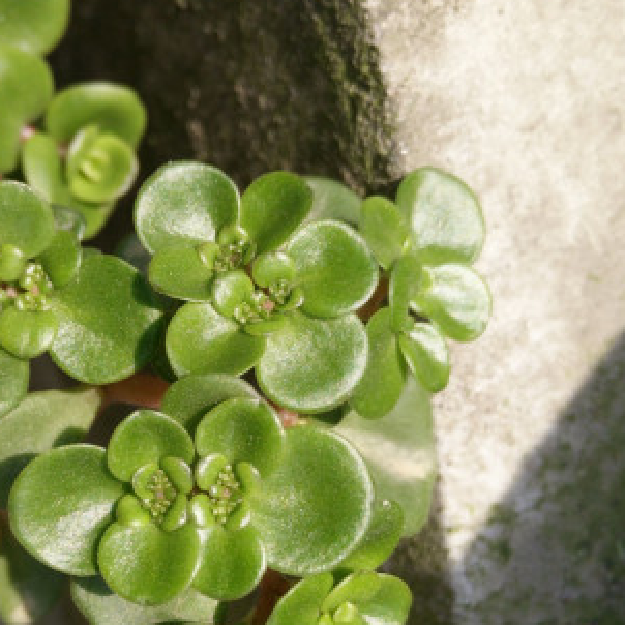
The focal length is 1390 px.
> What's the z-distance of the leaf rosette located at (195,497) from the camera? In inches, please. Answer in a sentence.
In camera coordinates, the leaf rosette located at (195,497) has a depth of 5.6 in.
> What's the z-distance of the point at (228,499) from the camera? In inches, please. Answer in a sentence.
In camera coordinates, the point at (228,499) has a depth of 5.7 in.
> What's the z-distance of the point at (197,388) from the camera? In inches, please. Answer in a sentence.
In camera coordinates, the point at (197,388) has a depth of 5.7 in.
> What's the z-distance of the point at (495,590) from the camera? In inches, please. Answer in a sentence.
In camera coordinates, the point at (495,590) has a depth of 6.9 in.
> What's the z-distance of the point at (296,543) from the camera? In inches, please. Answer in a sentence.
In camera coordinates, the point at (296,543) has a depth of 5.6 in.
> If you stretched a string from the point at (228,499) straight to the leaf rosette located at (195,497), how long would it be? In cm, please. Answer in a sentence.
A string stretched from the point at (228,499) to the leaf rosette located at (195,497) would measure 0.4 cm.
